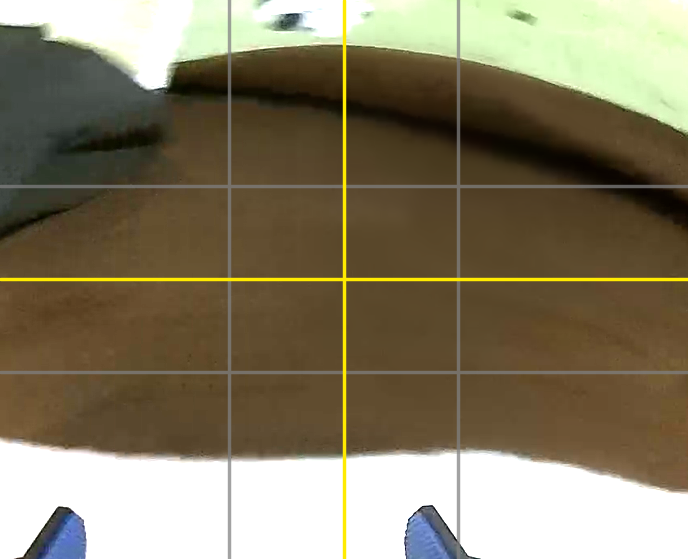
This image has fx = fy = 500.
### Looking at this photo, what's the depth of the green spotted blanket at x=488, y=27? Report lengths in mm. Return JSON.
{"value_mm": 339}

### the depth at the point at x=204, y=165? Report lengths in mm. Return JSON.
{"value_mm": 404}

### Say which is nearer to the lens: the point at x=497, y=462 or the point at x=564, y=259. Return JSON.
{"value": "point at x=497, y=462"}

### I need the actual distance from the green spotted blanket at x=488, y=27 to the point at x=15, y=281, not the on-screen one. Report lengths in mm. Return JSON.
{"value_mm": 418}

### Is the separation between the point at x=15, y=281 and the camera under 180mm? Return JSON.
{"value": false}

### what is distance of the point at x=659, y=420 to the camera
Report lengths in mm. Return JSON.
{"value_mm": 204}

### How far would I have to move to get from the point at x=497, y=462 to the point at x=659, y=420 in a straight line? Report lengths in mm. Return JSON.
{"value_mm": 100}

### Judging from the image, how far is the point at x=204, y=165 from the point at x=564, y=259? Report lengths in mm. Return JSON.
{"value_mm": 290}

